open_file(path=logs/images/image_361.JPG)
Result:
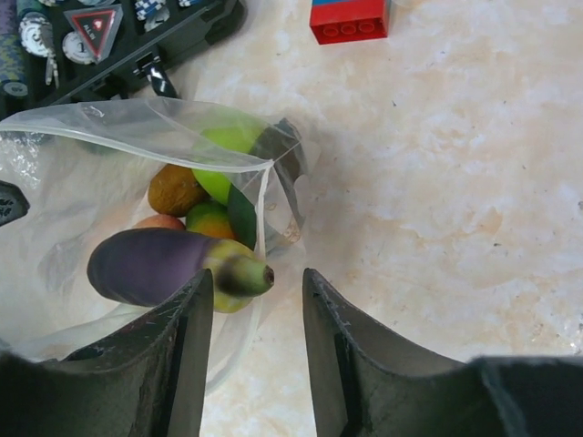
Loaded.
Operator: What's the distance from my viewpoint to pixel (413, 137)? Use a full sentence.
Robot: The range from the camera to pixel (413, 137) is 13.1 inches.
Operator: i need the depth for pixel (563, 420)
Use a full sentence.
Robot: The camera sees pixel (563, 420) at a depth of 1.3 inches.
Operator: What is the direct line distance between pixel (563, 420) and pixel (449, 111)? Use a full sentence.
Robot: The vector from pixel (563, 420) to pixel (449, 111) has a length of 13.0 inches.
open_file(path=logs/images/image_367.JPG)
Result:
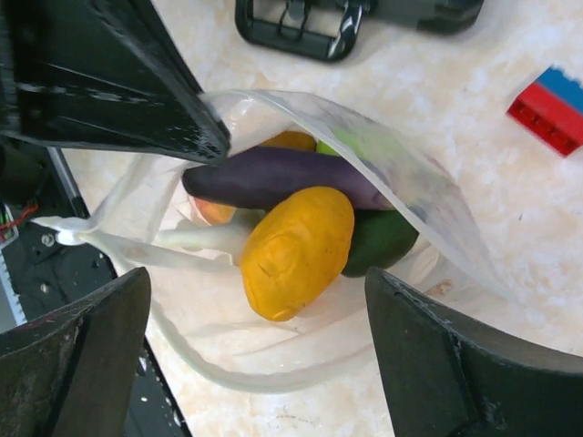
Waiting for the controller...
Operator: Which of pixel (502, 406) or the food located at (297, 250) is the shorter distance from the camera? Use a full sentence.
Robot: Comparing how far pixel (502, 406) and the food located at (297, 250) are from the camera, the nearer is pixel (502, 406).
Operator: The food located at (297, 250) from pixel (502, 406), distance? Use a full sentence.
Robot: Pixel (502, 406) lies at a distance from the food located at (297, 250) of about 6.7 inches.
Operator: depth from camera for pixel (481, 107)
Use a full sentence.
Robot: The z-distance from the camera to pixel (481, 107) is 14.9 inches.
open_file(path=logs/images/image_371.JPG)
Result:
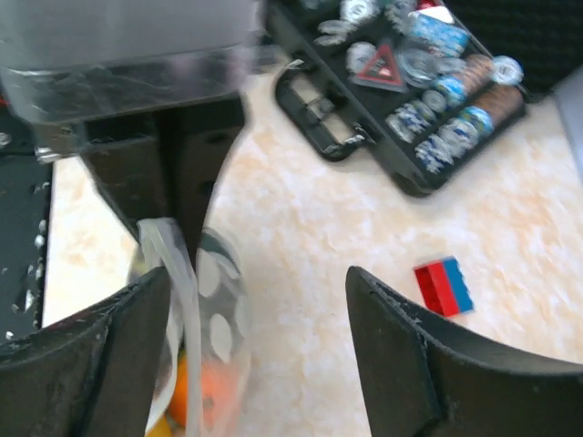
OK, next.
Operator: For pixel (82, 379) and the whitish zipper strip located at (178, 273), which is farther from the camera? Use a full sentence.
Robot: Of pixel (82, 379) and the whitish zipper strip located at (178, 273), the camera is farther from the whitish zipper strip located at (178, 273).
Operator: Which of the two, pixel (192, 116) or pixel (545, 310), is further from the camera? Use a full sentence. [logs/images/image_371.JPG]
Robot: Comparing pixel (545, 310) and pixel (192, 116), the more distant object is pixel (545, 310).
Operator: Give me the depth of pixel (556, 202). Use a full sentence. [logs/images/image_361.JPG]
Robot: Looking through the camera, pixel (556, 202) is about 11.5 inches away.
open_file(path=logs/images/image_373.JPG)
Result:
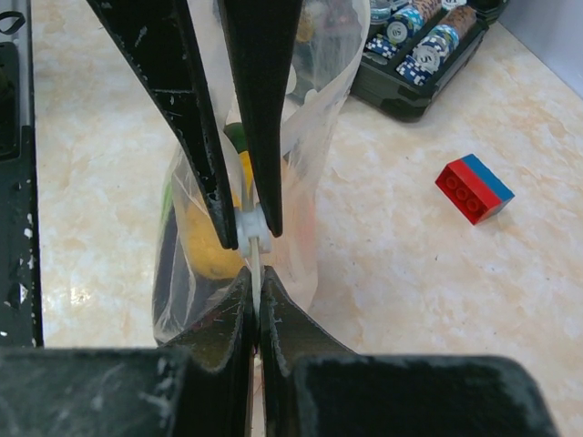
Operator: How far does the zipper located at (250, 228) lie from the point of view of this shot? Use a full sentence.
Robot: The distance between the camera and the zipper located at (250, 228) comes out to 4.4 inches.
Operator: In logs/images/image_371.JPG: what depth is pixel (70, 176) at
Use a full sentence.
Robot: Pixel (70, 176) sits 16.7 inches from the camera.
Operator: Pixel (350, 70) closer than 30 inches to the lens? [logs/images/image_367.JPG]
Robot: yes
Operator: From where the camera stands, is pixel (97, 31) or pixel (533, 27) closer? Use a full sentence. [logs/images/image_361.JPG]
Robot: Looking at pixel (97, 31) and pixel (533, 27), the camera sits closer to pixel (533, 27).
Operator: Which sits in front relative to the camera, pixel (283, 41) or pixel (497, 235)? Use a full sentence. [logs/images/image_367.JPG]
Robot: Depth-wise, of pixel (283, 41) and pixel (497, 235), the nearer is pixel (497, 235).
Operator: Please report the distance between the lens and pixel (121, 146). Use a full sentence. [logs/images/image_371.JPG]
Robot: Pixel (121, 146) has a depth from the camera of 4.1 inches.
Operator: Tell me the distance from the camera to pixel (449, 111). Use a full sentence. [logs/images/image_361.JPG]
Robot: Pixel (449, 111) sits 12.9 inches from the camera.
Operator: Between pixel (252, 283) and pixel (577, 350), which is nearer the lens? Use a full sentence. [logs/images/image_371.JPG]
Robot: Measured from the camera, the closer of pixel (577, 350) and pixel (252, 283) is pixel (252, 283).
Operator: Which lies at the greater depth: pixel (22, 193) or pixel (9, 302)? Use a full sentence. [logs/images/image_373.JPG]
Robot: Looking at pixel (22, 193) and pixel (9, 302), the one further back is pixel (22, 193).
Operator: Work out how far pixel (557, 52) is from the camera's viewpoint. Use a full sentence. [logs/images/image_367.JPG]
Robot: Pixel (557, 52) sits 14.7 inches from the camera.
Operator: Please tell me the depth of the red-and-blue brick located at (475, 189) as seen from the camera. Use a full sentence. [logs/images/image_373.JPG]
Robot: The estimated depth of the red-and-blue brick located at (475, 189) from the camera is 16.1 inches.
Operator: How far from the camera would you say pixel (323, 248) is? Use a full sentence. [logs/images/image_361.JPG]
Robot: Measured from the camera, pixel (323, 248) is 13.6 inches away.
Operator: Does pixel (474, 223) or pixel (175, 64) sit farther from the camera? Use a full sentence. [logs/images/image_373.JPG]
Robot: Of pixel (474, 223) and pixel (175, 64), the more distant from the viewpoint is pixel (474, 223).
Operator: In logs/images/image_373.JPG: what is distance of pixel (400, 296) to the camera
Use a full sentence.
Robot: The range from the camera to pixel (400, 296) is 14.5 inches.
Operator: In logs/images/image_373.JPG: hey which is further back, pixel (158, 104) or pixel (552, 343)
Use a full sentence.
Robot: Of pixel (158, 104) and pixel (552, 343), the one farther from the camera is pixel (552, 343).
